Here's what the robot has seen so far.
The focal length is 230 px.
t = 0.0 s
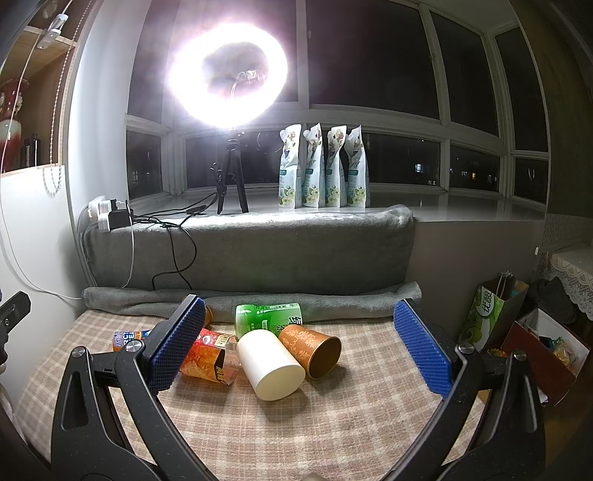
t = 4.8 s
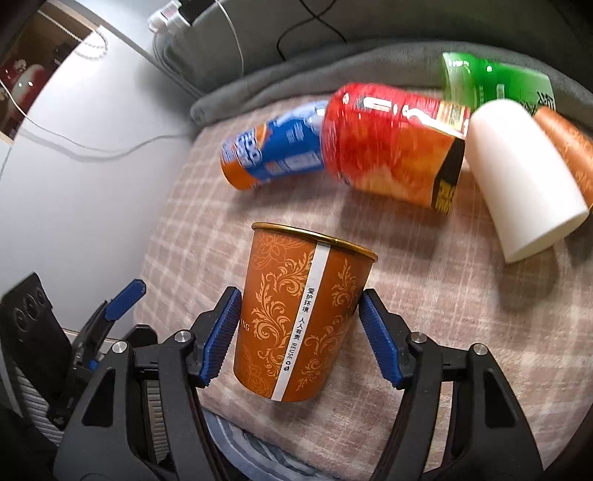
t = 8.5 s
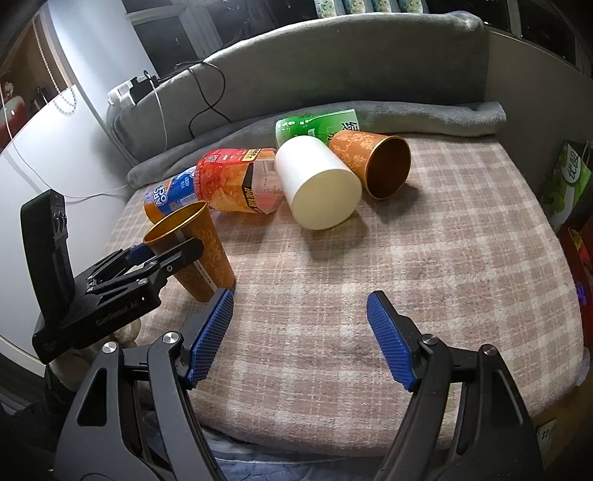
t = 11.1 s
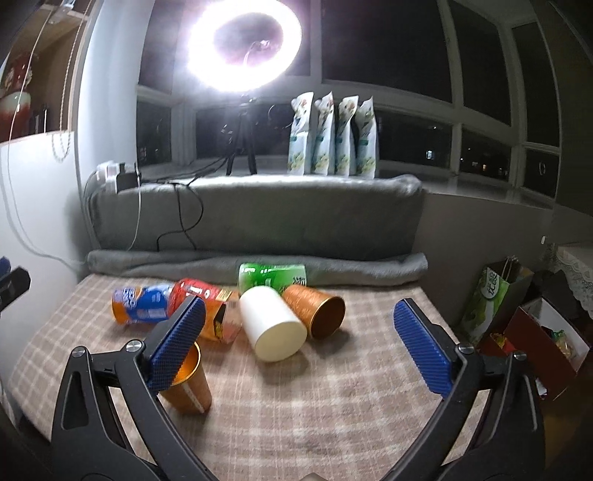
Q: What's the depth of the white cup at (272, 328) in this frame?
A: ~25.3 cm
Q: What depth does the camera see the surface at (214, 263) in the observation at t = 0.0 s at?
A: ~45.0 cm
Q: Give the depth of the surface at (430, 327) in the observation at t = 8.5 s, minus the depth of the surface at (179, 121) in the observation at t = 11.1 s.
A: -85.4 cm
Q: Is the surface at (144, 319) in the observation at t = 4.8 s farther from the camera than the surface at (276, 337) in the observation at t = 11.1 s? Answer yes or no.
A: yes
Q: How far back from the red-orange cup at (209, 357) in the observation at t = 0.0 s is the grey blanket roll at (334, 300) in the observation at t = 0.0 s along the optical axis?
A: ~17.0 cm
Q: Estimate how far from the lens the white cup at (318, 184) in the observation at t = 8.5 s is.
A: ~20.1 cm
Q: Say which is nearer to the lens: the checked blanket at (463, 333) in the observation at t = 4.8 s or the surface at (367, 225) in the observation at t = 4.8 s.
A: the checked blanket at (463, 333) in the observation at t = 4.8 s
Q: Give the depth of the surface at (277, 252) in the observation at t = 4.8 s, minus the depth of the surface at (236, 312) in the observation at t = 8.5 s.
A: -12.1 cm
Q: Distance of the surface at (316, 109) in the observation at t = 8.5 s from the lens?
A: ~32.8 cm
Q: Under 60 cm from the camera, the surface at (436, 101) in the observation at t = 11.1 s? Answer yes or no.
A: no
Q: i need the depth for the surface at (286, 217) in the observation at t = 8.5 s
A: ~27.8 cm
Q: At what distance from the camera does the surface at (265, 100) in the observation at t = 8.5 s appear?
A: ~35.7 cm
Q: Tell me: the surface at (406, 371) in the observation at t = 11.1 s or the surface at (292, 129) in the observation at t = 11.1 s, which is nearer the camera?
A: the surface at (406, 371) in the observation at t = 11.1 s
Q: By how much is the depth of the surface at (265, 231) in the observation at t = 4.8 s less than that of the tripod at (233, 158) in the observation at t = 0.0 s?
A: 39.6 cm
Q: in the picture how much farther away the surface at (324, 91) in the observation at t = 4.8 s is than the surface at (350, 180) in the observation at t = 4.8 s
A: ~11.0 cm
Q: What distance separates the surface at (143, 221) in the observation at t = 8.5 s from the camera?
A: ~39.1 cm
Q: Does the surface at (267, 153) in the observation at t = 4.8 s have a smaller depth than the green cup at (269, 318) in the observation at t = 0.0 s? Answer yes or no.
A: yes
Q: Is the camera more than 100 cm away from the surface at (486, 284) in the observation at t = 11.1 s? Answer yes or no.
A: no
